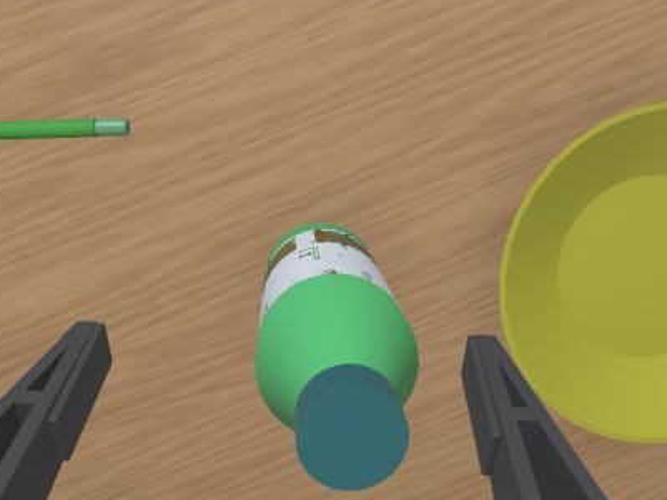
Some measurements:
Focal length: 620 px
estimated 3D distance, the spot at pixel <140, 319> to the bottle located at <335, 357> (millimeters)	160
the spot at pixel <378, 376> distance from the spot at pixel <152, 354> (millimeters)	175
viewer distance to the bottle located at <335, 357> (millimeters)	183
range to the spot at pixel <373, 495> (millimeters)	344
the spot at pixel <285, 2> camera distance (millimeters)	280
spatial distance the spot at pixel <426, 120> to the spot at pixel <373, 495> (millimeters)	200
